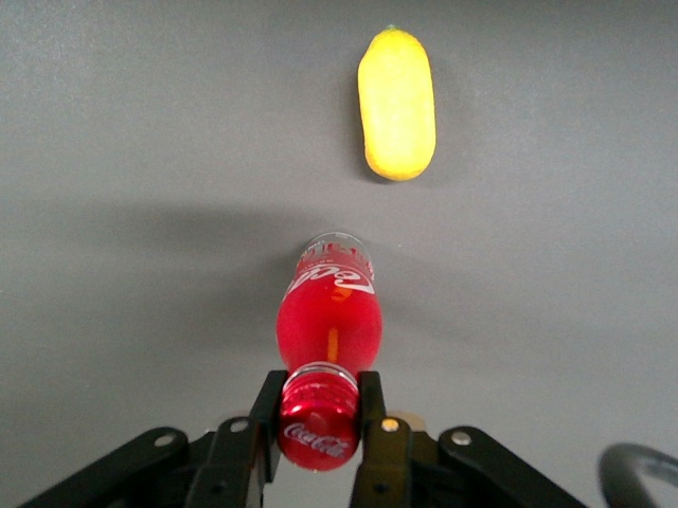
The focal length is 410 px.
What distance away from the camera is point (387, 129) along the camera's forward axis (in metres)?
0.223

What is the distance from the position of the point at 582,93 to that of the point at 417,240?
0.144 meters

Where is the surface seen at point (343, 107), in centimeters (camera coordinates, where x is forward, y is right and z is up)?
(26.6, 0.0, 9.6)

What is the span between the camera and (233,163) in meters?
0.274

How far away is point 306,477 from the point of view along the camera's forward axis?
0.339 meters

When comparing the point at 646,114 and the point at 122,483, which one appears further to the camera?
the point at 646,114

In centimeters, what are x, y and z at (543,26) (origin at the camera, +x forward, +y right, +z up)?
(25.6, 12.7, 14.4)

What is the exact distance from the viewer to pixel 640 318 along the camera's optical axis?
307 millimetres

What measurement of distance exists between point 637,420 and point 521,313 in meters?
0.143

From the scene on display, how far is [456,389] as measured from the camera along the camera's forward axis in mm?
320

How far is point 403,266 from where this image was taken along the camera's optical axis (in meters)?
0.294

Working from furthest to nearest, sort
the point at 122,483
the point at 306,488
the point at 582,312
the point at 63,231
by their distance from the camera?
the point at 306,488 → the point at 582,312 → the point at 63,231 → the point at 122,483

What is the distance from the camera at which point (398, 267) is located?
0.294 metres

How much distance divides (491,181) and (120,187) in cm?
25.4

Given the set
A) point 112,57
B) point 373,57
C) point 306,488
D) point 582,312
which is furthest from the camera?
point 306,488

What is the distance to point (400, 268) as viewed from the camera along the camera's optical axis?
0.965 feet

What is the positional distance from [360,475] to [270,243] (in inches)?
8.72

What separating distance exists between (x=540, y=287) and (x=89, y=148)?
1.083 feet

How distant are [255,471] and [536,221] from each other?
25.5 centimetres

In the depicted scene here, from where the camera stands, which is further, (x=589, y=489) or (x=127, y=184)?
(x=589, y=489)

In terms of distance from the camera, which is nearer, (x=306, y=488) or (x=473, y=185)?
(x=473, y=185)

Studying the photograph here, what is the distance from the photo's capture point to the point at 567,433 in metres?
0.332

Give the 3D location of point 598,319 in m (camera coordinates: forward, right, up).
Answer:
(0.307, 0.193, -0.049)
